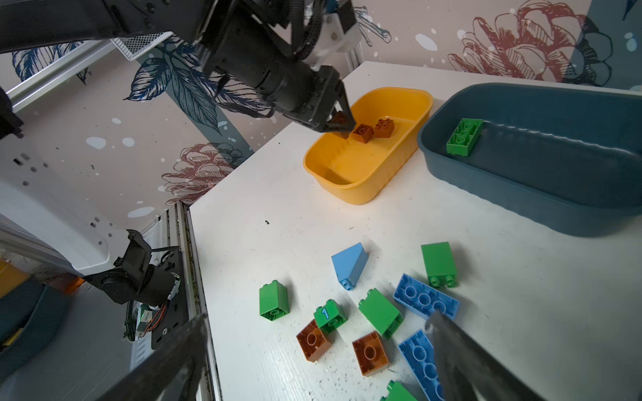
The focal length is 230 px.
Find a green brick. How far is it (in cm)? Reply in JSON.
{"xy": [273, 293], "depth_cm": 33.7}
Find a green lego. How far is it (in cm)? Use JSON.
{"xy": [378, 309], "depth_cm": 26.4}
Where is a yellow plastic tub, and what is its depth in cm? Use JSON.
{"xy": [353, 167], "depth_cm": 46.3}
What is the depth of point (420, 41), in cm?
56.2
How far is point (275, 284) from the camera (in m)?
0.345
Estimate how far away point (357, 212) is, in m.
0.397
